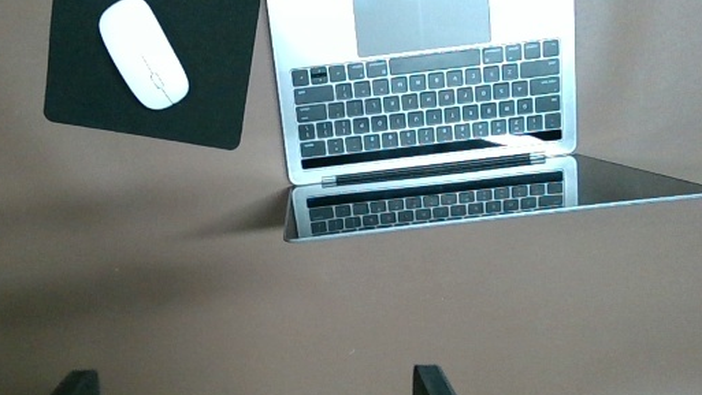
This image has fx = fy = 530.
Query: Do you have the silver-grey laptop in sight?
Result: Yes.
